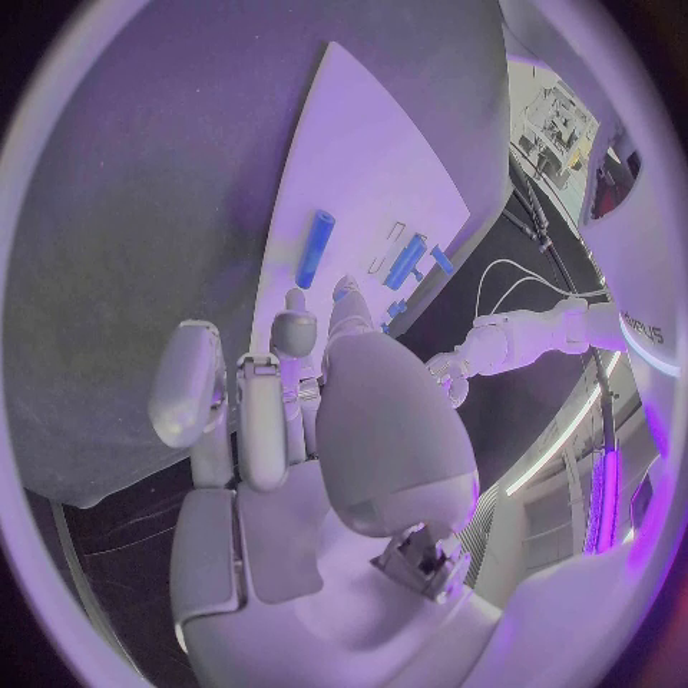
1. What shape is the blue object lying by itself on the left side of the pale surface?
A long cylinder
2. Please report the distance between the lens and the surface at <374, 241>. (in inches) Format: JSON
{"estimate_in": 7.3}
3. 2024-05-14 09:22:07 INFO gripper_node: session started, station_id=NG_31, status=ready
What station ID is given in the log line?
The station ID is NG_31.
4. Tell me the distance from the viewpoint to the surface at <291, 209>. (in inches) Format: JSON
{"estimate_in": 4.2}
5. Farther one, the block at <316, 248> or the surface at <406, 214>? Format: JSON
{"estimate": "surface at <406, 214>"}
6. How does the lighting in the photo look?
The scene has a strong purple tint.
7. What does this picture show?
A robot hand is seen up close reaching over a pale board with several blue objects on it, with another robotic arm and a room in the background.
